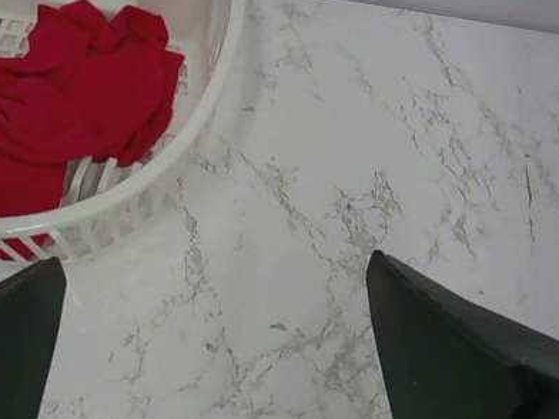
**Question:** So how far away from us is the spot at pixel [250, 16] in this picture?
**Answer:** I'd say 63.8 centimetres.

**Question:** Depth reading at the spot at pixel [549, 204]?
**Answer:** The camera is 59.4 centimetres from the spot at pixel [549, 204].

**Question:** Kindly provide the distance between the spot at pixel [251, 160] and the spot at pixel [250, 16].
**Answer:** They're about 18.7 centimetres apart.

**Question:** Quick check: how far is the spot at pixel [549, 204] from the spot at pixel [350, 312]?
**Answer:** Around 24.3 centimetres.

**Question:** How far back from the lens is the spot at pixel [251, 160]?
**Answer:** Estimated at 56.5 centimetres.

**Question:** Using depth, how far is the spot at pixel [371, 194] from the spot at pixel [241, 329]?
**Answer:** Roughly 18.8 centimetres in a straight line.

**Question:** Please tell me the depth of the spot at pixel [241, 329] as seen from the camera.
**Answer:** The camera is 49.8 centimetres from the spot at pixel [241, 329].

